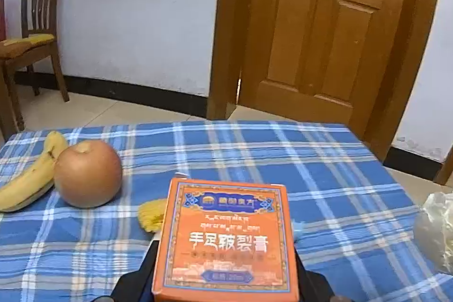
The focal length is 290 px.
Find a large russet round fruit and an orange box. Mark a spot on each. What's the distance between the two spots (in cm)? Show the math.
Large russet round fruit: at (88, 169), depth ≈ 24.5 cm
Orange box: at (225, 273), depth ≈ 8.1 cm
Offset across the image ≈ 12.9 cm
Depth offset = 24.5 - 8.1 = 16.4 cm
Distance = √(offset across the image² + depth offset²) = √(12.9² + 16.4²) = 20.9 cm
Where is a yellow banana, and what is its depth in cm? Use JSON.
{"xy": [25, 187], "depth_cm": 24.9}
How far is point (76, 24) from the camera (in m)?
1.418
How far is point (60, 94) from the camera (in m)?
1.704
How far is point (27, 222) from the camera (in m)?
0.245
